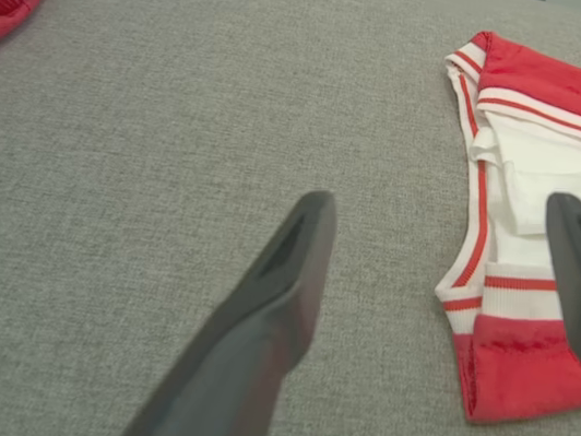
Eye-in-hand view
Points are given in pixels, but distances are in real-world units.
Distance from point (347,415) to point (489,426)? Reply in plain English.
I'd say 46mm.

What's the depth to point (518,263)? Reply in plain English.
Looks like 179mm.

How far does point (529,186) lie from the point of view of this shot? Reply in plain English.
Roughly 204mm from the viewpoint.

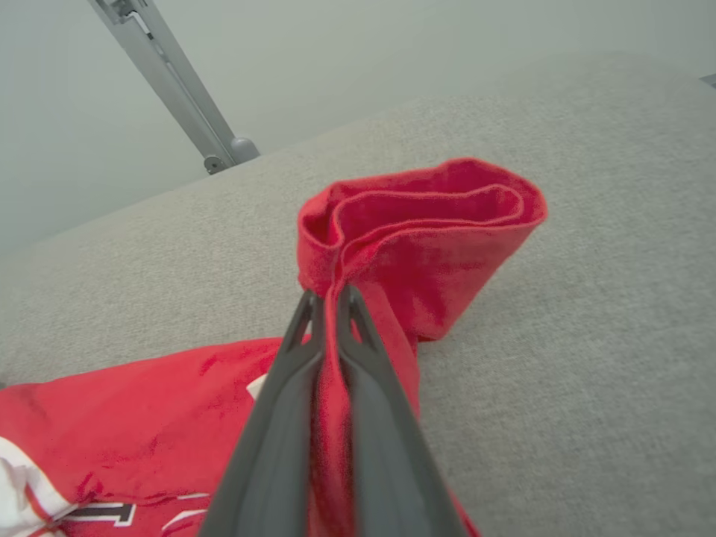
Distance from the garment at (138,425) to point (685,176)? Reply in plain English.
I'd say 329mm.

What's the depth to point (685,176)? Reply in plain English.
Looks like 222mm.

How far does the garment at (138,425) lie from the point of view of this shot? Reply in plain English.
Roughly 178mm from the viewpoint.

